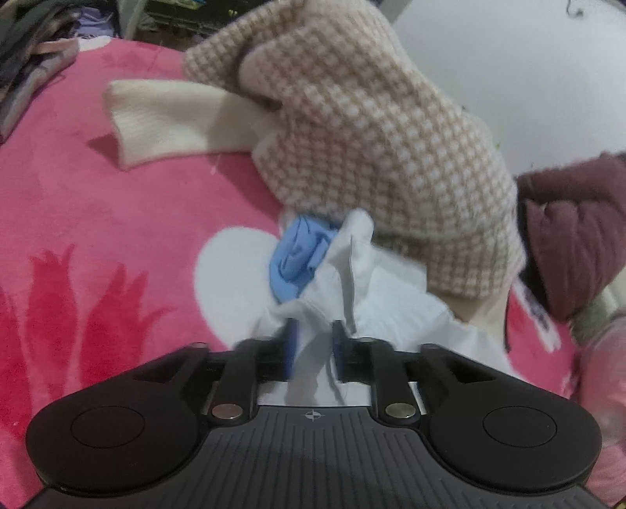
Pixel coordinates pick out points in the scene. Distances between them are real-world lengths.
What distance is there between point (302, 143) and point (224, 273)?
0.402 ft

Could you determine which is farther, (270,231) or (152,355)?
(270,231)

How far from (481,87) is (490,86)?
0.058 m

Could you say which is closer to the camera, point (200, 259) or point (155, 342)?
point (155, 342)

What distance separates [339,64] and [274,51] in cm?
5.4

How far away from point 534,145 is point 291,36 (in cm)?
175.1

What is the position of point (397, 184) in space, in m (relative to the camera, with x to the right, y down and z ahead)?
(0.059, -0.053, 0.202)

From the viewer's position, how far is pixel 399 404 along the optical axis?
0.064 m

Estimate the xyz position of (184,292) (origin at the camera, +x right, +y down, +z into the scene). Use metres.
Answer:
(-0.076, 0.021, 0.157)

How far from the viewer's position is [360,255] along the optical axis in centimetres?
16.4

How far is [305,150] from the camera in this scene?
23.1 centimetres

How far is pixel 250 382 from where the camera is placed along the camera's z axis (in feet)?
0.237

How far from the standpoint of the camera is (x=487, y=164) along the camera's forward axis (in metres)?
0.199

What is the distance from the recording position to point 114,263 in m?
0.140

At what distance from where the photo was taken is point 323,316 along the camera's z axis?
0.148 metres

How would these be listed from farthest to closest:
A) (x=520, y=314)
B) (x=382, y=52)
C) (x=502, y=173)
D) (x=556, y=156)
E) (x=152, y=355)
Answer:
1. (x=556, y=156)
2. (x=520, y=314)
3. (x=502, y=173)
4. (x=382, y=52)
5. (x=152, y=355)

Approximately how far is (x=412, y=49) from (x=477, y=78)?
1.305 ft

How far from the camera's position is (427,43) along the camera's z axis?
1.154 meters

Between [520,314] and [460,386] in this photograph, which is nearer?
[460,386]

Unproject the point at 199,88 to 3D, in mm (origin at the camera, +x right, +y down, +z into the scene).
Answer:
(-105, -152, 217)

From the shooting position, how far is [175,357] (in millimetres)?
79

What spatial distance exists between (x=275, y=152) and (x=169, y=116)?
0.103 metres

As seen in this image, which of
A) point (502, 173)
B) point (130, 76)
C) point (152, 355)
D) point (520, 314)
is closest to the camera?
point (152, 355)
